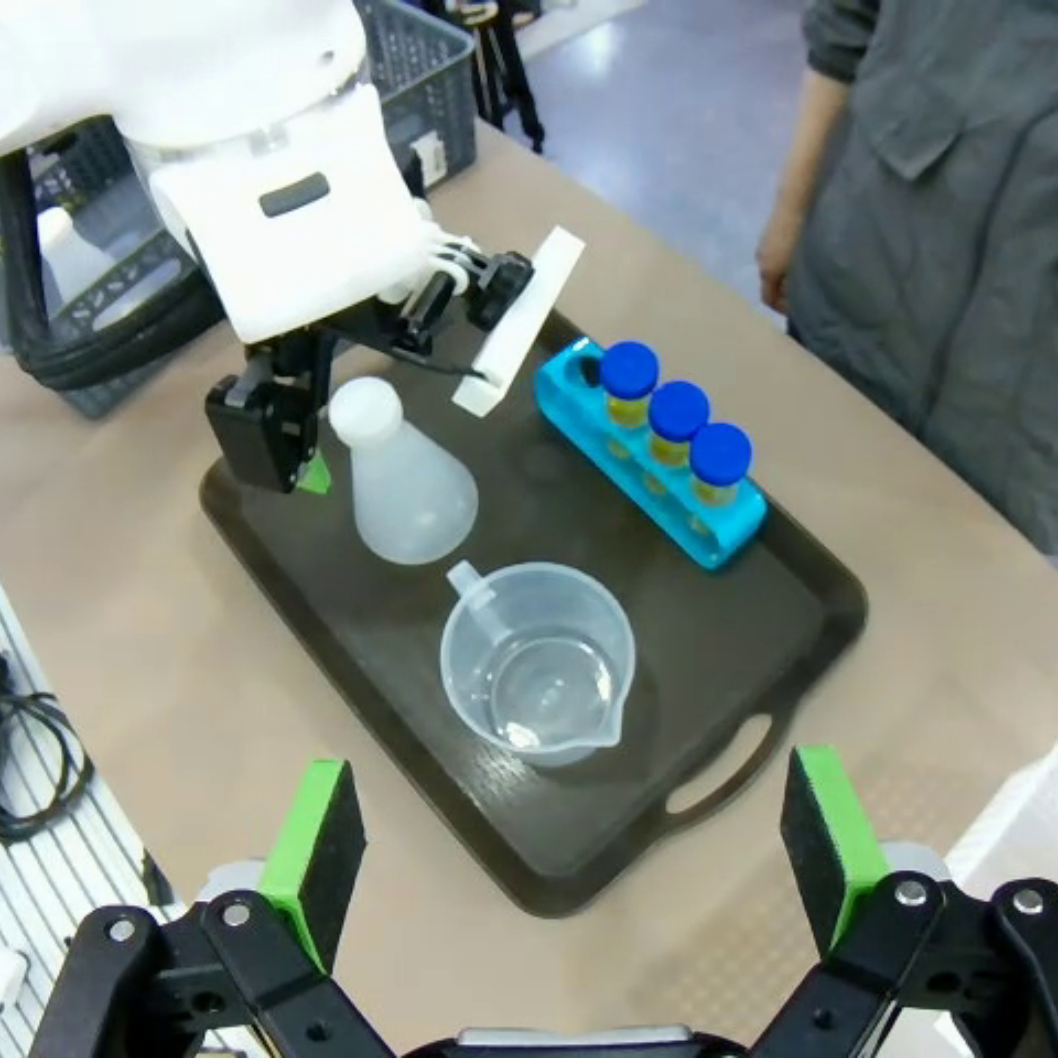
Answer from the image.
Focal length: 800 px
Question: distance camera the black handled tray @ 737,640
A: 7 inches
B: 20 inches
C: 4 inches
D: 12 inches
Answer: B: 20 inches

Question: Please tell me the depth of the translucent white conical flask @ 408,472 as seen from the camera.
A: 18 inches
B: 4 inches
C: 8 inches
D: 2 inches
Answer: A: 18 inches

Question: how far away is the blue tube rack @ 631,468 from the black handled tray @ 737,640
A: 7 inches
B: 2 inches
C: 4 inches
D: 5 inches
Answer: D: 5 inches

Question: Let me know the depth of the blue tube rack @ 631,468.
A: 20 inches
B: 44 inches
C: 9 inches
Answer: A: 20 inches

